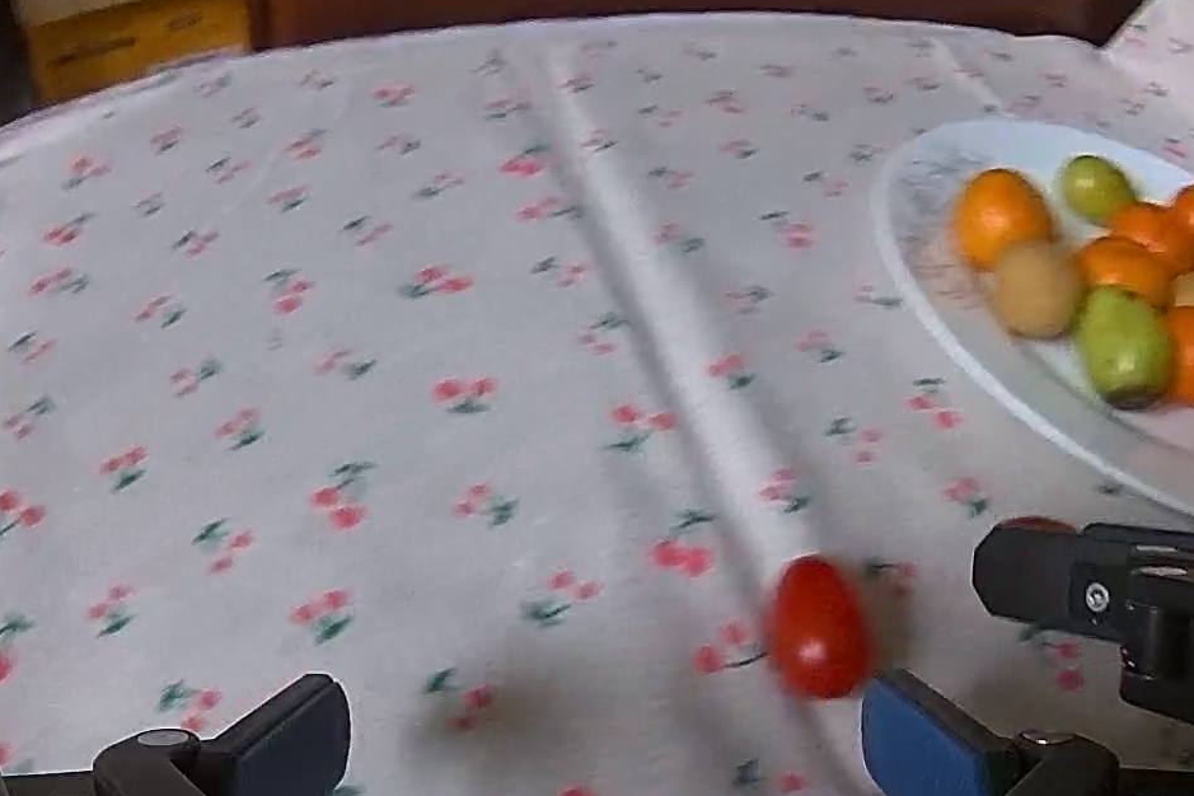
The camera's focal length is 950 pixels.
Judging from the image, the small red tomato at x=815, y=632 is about 1.1 in long.
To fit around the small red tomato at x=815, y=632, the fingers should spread 0.8 in.
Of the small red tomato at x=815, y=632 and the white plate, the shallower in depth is the small red tomato.
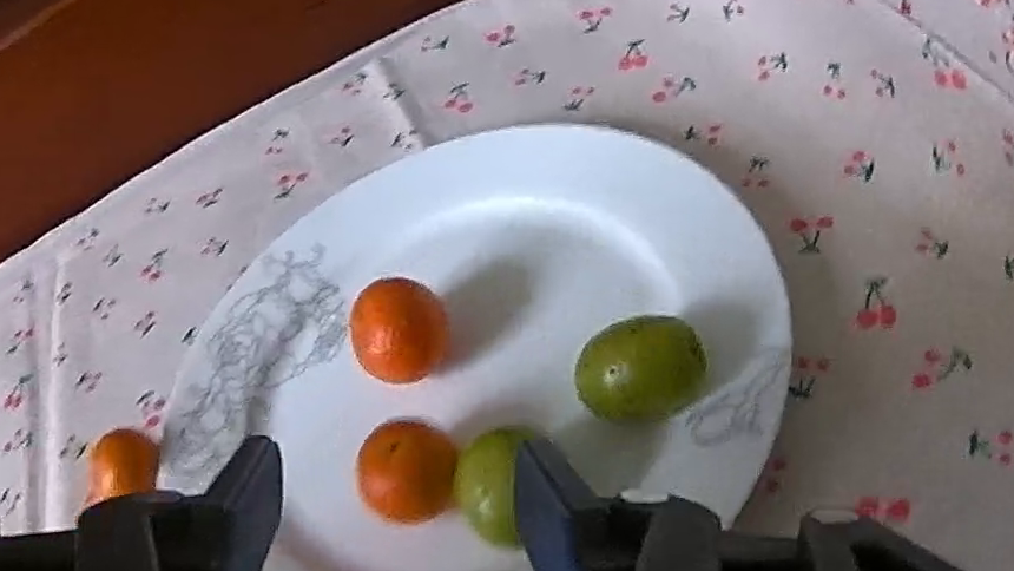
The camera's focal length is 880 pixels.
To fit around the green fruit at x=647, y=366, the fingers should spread 1.4 in.
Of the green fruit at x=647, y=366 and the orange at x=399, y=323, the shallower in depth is the green fruit.
